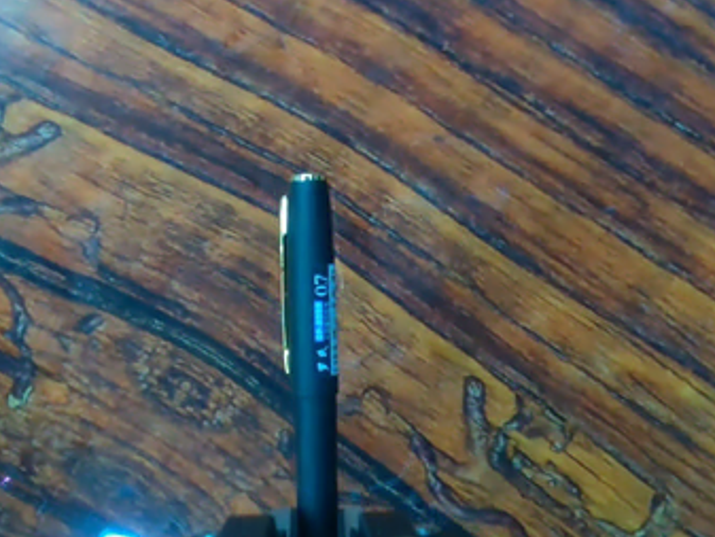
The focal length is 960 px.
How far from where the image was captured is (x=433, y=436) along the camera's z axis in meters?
0.350

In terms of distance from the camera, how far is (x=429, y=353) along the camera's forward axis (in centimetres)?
34.6

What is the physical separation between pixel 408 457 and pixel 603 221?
0.359ft

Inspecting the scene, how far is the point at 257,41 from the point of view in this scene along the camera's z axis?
1.108 feet

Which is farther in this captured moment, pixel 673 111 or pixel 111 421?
pixel 111 421

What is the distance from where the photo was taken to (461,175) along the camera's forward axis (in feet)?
1.108

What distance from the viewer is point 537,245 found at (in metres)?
0.339

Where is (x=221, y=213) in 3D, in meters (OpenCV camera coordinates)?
(-0.049, -0.020, 0.346)

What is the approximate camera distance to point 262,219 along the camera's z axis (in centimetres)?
34.5

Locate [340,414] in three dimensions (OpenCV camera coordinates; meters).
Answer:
(-0.006, 0.054, 0.351)

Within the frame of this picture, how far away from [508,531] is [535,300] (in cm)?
8.6

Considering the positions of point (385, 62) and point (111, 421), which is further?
point (111, 421)

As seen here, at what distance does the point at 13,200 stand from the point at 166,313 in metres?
0.070

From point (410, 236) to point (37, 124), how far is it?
0.465 feet

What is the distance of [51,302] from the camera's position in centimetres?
35.3

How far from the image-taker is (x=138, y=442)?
35.8 cm

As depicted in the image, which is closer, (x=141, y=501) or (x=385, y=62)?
(x=385, y=62)

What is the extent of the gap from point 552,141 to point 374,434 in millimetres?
123

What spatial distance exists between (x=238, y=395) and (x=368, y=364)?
0.163ft

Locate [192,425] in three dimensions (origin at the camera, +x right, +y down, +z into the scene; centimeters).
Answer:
(-6.2, 5.8, 35.6)

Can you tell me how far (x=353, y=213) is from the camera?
342 millimetres
